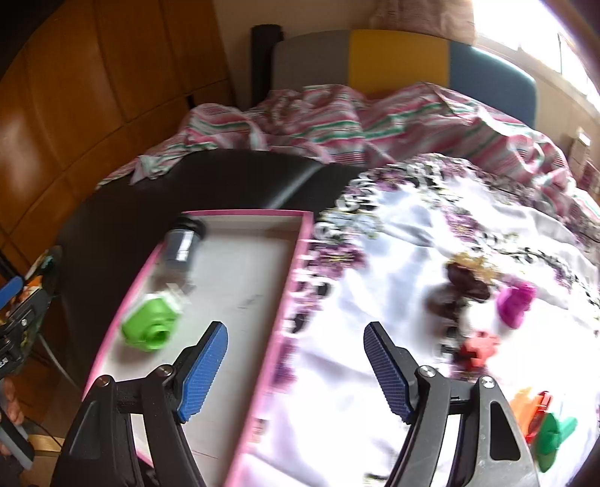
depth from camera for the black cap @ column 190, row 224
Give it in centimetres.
approximately 25.6 centimetres
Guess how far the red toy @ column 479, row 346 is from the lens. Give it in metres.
approximately 0.154 metres
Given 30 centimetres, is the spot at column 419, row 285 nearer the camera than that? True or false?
true
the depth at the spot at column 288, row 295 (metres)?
approximately 0.195 metres
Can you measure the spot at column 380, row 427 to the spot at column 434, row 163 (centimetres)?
approximately 39.8 centimetres
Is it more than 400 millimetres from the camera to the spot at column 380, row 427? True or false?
false
